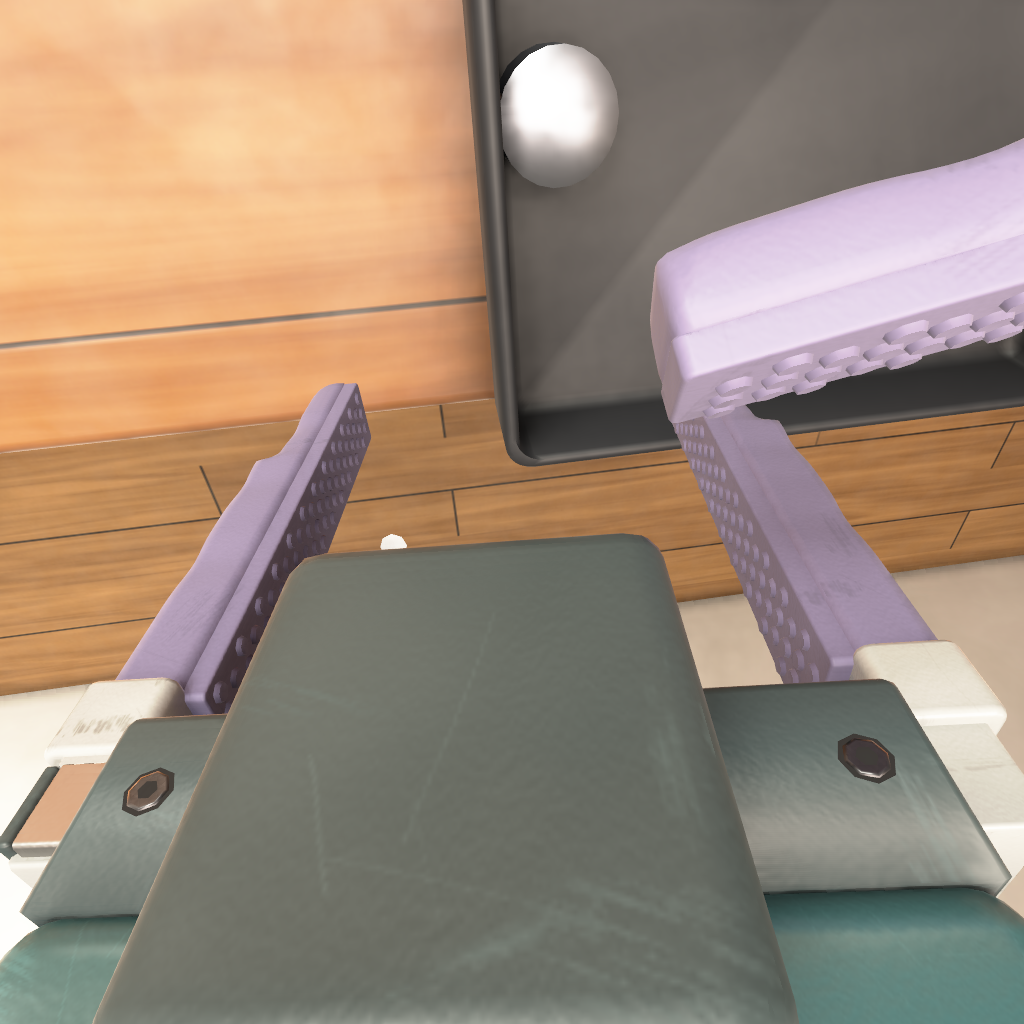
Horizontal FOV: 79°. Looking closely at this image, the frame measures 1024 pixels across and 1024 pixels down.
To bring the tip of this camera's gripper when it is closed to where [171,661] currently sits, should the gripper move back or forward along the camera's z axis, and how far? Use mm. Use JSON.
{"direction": "back", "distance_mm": 79}

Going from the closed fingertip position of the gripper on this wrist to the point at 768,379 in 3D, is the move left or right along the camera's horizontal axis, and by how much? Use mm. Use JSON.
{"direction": "right", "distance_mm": 21}

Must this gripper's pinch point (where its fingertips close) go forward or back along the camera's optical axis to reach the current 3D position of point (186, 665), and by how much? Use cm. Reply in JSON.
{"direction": "back", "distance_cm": 8.0}

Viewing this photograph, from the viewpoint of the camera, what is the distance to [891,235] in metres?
0.04

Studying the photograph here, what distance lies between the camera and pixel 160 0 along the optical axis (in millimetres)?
191

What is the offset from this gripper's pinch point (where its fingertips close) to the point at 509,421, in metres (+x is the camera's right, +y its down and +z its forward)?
(-0.002, -0.005, 0.080)

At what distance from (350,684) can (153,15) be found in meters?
0.25

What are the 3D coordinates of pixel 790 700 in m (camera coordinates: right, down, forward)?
(0.028, 0.019, 0.062)

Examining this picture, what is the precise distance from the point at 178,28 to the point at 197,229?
0.197ft

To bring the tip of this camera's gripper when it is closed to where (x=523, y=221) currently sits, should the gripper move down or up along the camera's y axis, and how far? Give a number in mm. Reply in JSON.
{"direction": "up", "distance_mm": 81}

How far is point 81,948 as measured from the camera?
0.160ft

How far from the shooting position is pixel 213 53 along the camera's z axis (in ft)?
0.66

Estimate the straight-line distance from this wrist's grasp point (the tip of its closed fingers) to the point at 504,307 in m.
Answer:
0.07

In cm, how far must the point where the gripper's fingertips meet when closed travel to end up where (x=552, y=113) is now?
10.2

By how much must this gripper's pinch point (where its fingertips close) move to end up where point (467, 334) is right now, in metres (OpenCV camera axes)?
(-0.020, -0.046, 0.103)

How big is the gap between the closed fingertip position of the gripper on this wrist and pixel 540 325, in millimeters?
110

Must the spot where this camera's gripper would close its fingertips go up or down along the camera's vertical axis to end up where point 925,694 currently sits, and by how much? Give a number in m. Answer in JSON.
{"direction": "down", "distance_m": 0.051}

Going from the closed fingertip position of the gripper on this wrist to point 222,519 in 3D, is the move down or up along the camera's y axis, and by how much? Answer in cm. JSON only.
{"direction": "down", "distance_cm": 3.2}

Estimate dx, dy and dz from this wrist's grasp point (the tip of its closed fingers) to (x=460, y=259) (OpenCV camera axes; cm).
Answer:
(-2.1, -7.1, 8.4)

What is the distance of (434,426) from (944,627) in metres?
1.24
